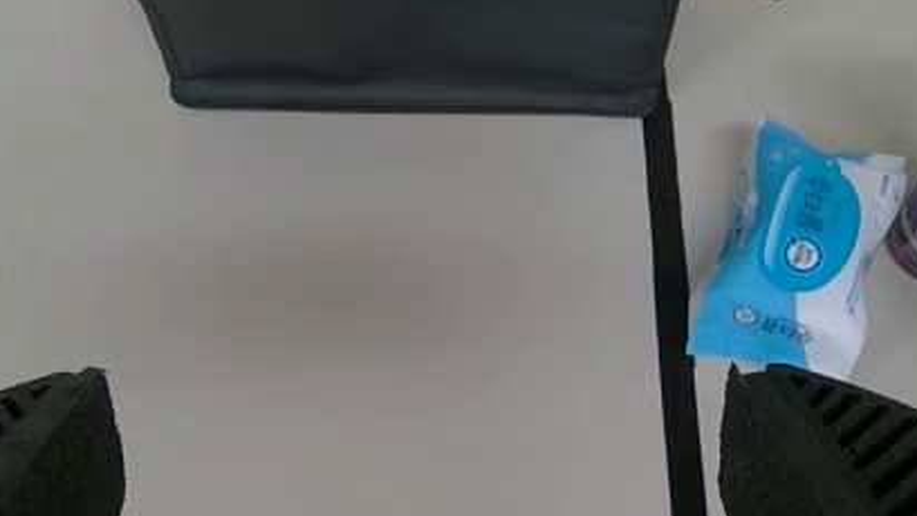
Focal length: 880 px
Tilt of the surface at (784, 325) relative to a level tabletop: 49°
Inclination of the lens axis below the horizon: 60°
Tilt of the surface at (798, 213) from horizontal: 4°
